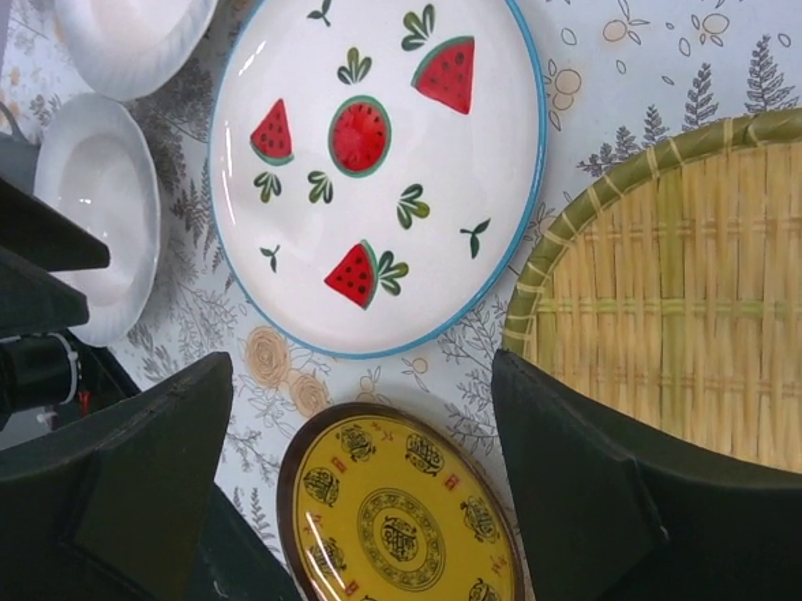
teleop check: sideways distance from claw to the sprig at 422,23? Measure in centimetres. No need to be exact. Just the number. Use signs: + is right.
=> +3
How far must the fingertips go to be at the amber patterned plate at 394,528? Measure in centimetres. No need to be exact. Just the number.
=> 17
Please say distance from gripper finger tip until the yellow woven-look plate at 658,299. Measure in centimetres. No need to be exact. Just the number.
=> 12
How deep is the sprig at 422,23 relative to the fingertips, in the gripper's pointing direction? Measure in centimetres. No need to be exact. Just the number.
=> 17
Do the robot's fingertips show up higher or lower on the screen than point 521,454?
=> higher
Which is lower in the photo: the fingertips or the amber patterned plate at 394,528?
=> the amber patterned plate at 394,528
